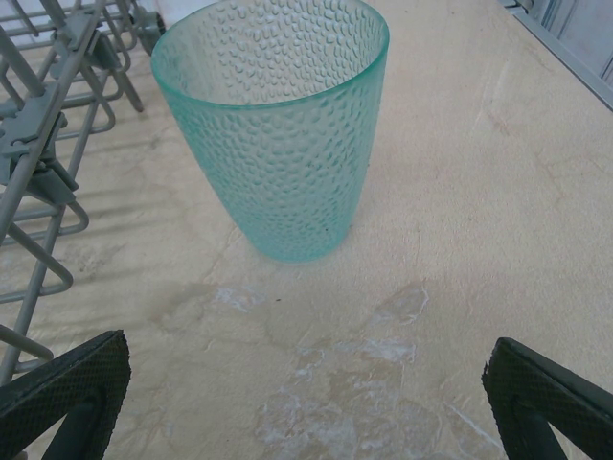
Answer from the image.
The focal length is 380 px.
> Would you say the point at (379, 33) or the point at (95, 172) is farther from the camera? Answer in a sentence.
Ranking the point at (379, 33) and the point at (95, 172) by depth, the farther comes out as the point at (95, 172).
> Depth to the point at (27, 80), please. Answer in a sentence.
Judging by eye, the point at (27, 80) is 136 mm from the camera.
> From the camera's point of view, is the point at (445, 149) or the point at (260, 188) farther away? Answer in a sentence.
Of the point at (260, 188) and the point at (445, 149), the one sitting further away is the point at (445, 149).
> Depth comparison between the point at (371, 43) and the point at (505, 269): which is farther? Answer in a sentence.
Depth comparison of the point at (371, 43) and the point at (505, 269): the farther is the point at (505, 269).
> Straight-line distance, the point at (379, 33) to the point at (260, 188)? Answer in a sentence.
The vector from the point at (379, 33) to the point at (260, 188) has a length of 64 mm.
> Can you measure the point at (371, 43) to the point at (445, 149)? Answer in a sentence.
The direct distance between the point at (371, 43) and the point at (445, 149) works out to 113 mm.
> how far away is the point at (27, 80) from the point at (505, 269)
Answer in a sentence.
The vector from the point at (505, 269) to the point at (27, 80) has a length of 208 mm.
